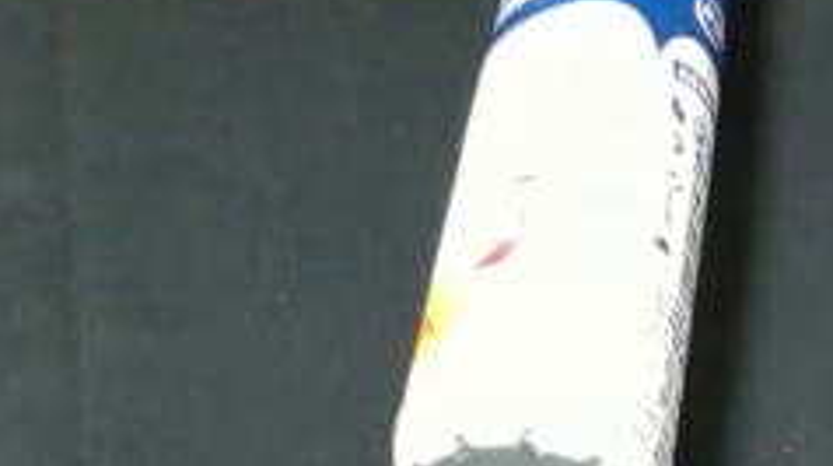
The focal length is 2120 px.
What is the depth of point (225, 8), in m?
0.49
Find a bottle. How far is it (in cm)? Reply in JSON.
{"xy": [572, 197], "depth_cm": 39.3}
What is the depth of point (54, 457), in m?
0.42
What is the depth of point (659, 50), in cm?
41.6
